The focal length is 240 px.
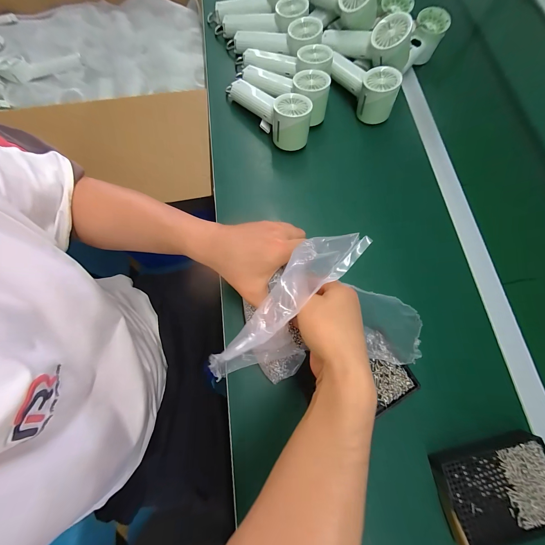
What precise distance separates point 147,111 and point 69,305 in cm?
44.4

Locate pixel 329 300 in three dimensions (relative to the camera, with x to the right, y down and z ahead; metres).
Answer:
(0.056, 0.028, 0.229)

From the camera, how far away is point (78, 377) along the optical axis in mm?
242

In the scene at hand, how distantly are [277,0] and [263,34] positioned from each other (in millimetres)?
65

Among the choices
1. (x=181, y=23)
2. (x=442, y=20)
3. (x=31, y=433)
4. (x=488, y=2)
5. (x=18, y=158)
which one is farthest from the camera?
(x=488, y=2)

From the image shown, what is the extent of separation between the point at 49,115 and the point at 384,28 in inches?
25.61

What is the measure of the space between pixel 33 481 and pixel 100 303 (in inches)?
6.51

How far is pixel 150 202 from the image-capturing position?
31.6 cm

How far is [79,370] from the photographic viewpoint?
245 millimetres

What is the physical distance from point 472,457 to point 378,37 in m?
0.658

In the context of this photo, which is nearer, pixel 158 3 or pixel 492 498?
pixel 492 498

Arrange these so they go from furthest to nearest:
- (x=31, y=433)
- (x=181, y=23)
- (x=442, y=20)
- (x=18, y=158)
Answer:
(x=181, y=23) → (x=442, y=20) → (x=18, y=158) → (x=31, y=433)

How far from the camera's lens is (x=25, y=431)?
17.8cm

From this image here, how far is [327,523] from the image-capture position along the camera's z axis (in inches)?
5.99

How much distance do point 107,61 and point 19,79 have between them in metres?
0.198

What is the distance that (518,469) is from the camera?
0.284 metres

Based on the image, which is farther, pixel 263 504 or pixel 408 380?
pixel 408 380

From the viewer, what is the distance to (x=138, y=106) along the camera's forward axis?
48.4 centimetres

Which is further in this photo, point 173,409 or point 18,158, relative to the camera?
point 173,409

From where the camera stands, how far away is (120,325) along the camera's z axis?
0.310 metres

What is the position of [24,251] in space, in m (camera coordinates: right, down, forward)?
(-0.232, -0.020, 0.221)

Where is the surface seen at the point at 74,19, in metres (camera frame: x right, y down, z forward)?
(-0.527, -0.671, 0.625)

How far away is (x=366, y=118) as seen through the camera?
17.60 inches
